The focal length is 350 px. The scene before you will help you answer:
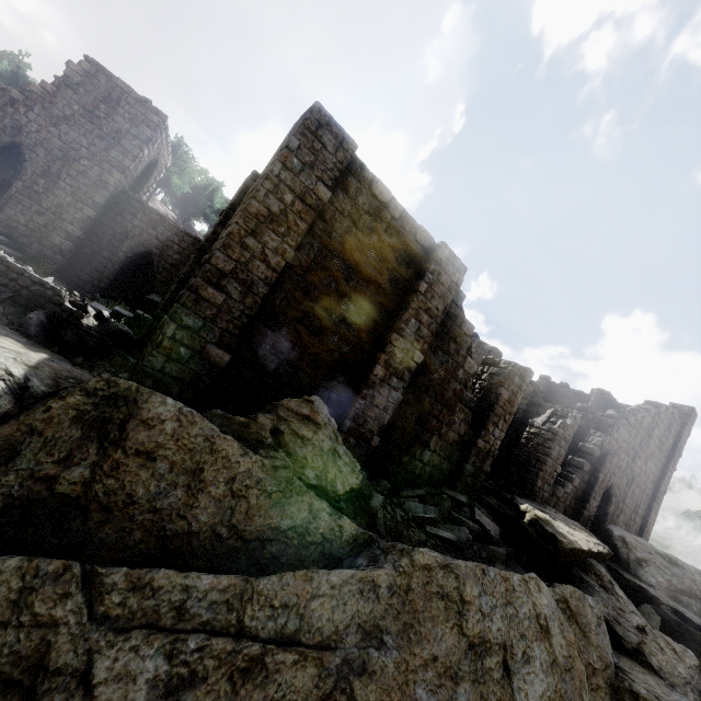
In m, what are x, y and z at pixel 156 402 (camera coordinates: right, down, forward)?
(-2.89, 0.77, 5.21)

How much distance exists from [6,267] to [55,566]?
21.2ft

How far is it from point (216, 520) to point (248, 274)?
15.3ft

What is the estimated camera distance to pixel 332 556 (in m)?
5.74

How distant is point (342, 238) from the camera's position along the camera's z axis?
863cm

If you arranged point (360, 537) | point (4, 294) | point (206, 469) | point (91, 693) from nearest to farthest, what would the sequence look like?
point (91, 693)
point (206, 469)
point (360, 537)
point (4, 294)

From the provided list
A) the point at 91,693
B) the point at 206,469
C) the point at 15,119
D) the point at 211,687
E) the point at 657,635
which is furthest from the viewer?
the point at 15,119

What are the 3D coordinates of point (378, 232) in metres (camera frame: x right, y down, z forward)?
(0.73, -3.07, 9.13)

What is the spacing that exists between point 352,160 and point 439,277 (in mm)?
3877

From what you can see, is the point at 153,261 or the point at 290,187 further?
the point at 153,261

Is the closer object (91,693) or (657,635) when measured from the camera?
(91,693)

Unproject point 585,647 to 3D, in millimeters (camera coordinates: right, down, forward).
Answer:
(5132, 6496, 7656)

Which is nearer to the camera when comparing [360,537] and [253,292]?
[360,537]

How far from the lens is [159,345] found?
6711 millimetres

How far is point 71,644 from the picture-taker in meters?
3.44

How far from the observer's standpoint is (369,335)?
942 cm

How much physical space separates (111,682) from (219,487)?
2.23 metres

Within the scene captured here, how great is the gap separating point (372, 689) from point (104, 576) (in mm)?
3626

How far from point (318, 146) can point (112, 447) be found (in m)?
7.05

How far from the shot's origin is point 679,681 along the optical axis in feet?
27.8

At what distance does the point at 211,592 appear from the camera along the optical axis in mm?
4324

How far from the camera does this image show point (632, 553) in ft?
51.9

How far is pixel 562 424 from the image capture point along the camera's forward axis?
1487cm
